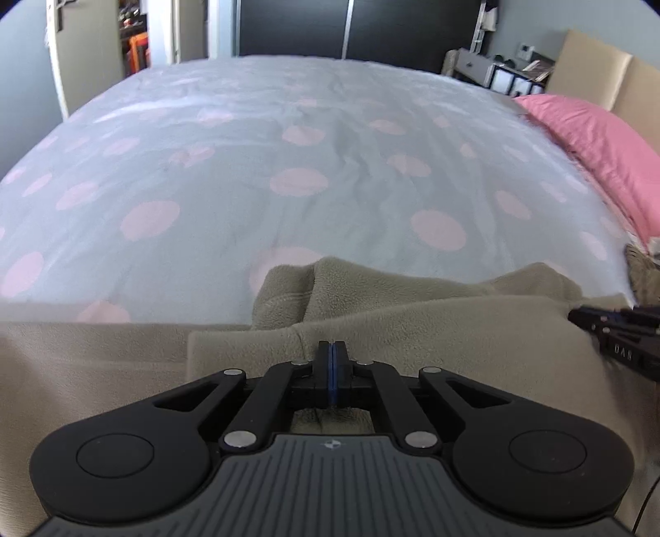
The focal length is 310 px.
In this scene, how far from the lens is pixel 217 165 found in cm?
38.2

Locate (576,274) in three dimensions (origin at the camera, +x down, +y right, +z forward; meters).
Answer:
(-0.001, 0.346, 0.334)

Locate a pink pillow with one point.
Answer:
(598, 145)

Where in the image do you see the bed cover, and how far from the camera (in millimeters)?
[289, 165], 396 millimeters

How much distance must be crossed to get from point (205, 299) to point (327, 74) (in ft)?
2.708

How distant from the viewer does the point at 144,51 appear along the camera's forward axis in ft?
7.327

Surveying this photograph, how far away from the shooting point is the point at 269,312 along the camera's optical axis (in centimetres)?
19.1

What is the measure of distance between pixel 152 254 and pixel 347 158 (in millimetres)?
296

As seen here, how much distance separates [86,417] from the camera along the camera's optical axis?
0.464ft

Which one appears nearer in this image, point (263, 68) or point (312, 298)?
point (312, 298)

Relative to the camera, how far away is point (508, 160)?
536mm

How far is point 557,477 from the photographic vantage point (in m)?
0.038

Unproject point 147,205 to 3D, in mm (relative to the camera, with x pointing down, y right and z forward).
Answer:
(-83, -222, 316)

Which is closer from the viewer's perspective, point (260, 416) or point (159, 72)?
point (260, 416)

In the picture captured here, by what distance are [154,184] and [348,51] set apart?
1.927m

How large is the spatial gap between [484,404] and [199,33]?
13.549 feet

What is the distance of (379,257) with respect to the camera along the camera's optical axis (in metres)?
0.303

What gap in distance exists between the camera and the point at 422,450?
5.5cm

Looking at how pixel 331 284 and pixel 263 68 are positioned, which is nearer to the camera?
pixel 331 284

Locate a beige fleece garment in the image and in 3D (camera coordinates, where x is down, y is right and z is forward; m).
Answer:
(413, 331), at (0.034, 0.049, 0.180)
